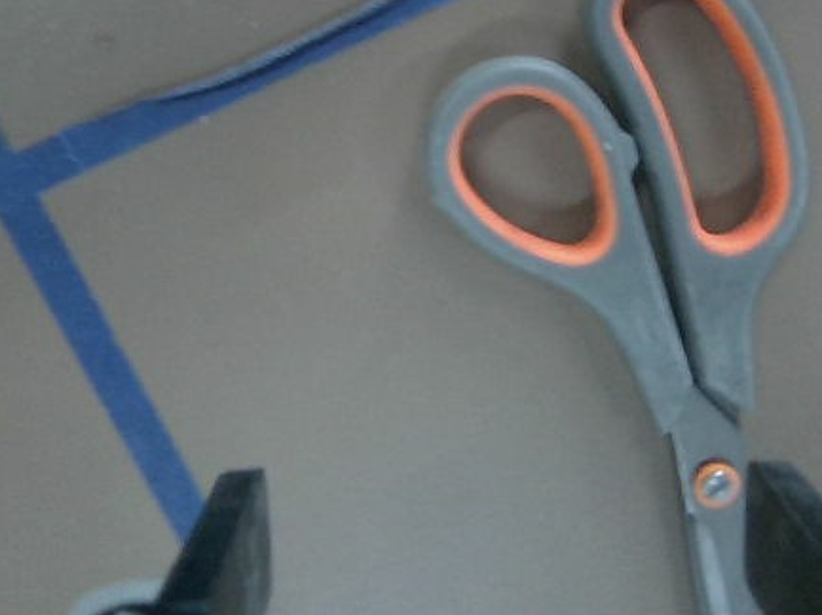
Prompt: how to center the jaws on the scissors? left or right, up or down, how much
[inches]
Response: 1.6 inches right, then 1.2 inches up

